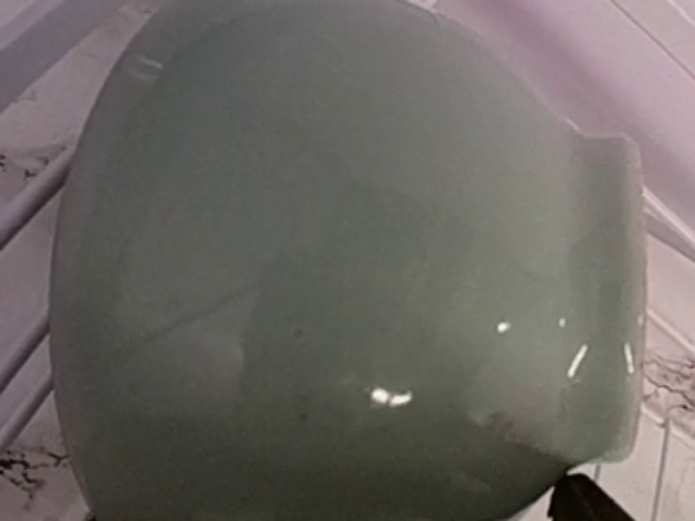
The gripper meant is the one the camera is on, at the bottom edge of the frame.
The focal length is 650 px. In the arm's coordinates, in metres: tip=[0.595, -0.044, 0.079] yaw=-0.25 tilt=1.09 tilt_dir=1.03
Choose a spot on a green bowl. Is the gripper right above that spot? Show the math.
Green bowl: pixel (350, 271)
Where the gripper would land: (358, 514)
Gap right in the picture ~ -0.021 m
Gap up in the picture ~ 0.022 m
Picture right, in the arm's axes = (cos(yaw), sin(yaw)) = (cos(-0.25), sin(-0.25)) = (0.969, -0.247)
Picture up, in the arm's axes = (-sin(yaw), cos(yaw)) = (0.247, 0.969)
Move = gap right * picture right + gap up * picture up = -0.021 * (0.969, -0.247) + 0.022 * (0.247, 0.969) = (-0.015, 0.027) m
New position = tip + move = (0.595, -0.044) + (-0.015, 0.027) = (0.580, -0.017) m
Distance to move = sqrt((-0.015)**2 + 0.027**2) = 0.031 m
Lined up (within 0.02 m)? 0.031 >= 0.02, so no
